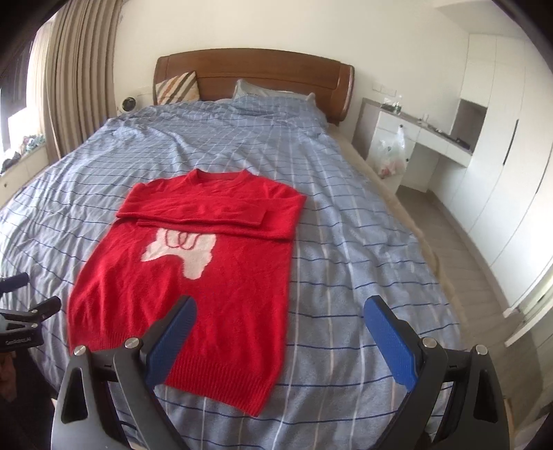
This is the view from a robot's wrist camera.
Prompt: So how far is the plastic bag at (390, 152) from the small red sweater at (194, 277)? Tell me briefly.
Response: Best guess: 169.4 centimetres.

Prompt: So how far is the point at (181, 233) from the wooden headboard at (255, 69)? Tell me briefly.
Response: Best guess: 171.6 centimetres.

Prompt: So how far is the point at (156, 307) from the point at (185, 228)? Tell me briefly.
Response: Best guess: 16.0 centimetres.

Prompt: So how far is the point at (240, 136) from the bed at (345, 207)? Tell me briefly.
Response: Best guess: 61.7 centimetres.

